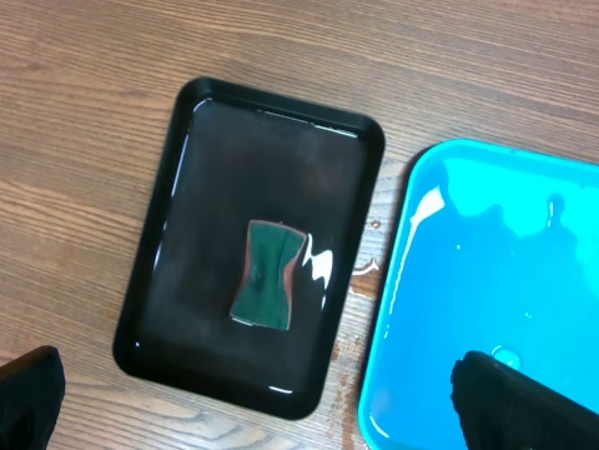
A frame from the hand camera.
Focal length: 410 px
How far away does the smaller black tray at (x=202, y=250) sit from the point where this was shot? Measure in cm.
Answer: About 38.9 cm from the camera.
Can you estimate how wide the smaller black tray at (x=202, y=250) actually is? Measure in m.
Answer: Looks like 0.197 m.
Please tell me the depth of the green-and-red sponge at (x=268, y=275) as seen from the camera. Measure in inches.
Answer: It's 14.3 in away.
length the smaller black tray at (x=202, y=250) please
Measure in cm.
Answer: I'd guess 29.2 cm.
